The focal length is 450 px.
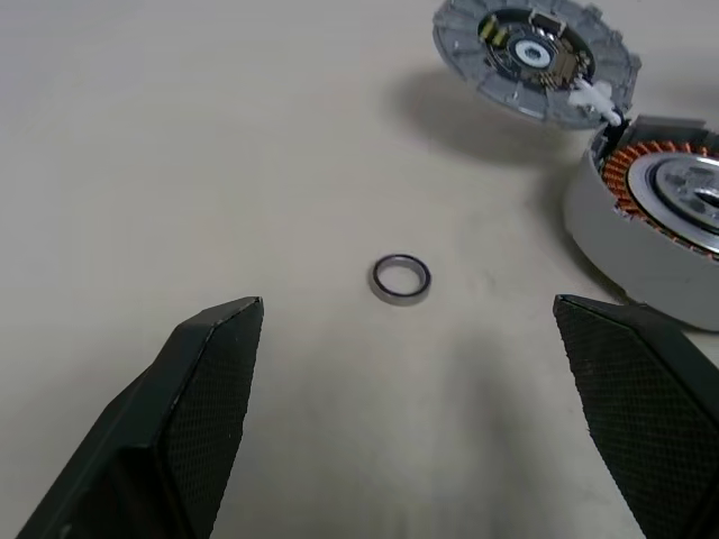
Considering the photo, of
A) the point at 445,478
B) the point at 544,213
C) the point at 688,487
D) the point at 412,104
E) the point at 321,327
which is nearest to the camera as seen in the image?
the point at 688,487

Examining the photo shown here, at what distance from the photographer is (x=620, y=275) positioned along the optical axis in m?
0.141

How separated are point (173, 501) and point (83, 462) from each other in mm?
13

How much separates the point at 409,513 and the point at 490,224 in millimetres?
106

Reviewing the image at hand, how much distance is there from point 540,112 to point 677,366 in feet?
0.413

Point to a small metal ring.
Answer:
[401,280]

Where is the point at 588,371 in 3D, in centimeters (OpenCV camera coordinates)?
(4.5, 2.0, 8.7)

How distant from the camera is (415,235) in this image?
0.160 metres

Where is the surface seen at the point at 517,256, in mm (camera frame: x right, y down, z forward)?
(56, -5, 157)

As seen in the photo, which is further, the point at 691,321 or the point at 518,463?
the point at 691,321

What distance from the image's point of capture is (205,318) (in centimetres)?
8.0

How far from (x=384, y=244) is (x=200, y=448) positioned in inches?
4.04

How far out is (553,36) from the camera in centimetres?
19.6

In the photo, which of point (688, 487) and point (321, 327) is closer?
point (688, 487)

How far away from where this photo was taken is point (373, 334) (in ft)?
0.434

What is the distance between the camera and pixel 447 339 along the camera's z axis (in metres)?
0.132

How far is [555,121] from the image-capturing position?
0.165 meters

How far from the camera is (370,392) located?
0.120m
